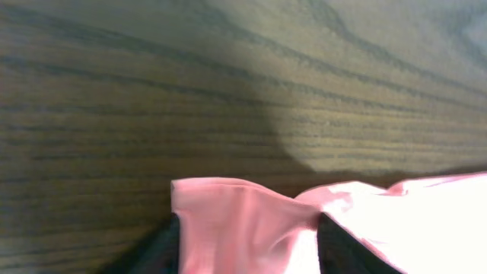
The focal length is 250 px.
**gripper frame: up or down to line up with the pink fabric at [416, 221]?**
Go down.

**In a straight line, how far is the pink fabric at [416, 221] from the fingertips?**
Around 11.6 cm, I'd say.

